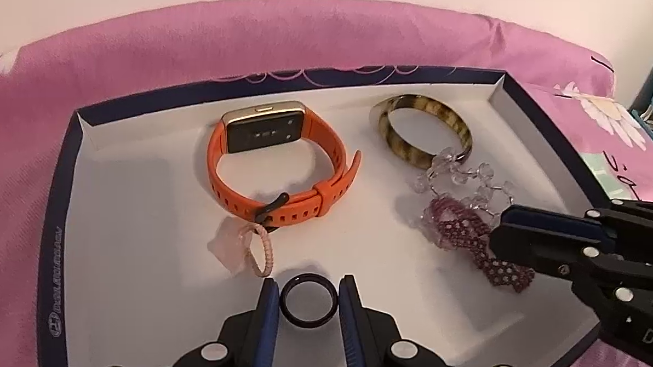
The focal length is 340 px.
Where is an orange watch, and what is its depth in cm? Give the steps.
Pixel: (274, 124)
Endpoints: (221, 118), (328, 211)
Apparent size = sqrt((328 - 221)**2 + (211 - 118)**2) = 142 px
Physical size ~ 6.7 cm
Depth = focal length * physical size / apparent size = 340 * 6.7 / 142 = 16.0 cm
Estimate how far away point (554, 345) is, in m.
0.126
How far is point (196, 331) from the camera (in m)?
0.119
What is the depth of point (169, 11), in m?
0.195
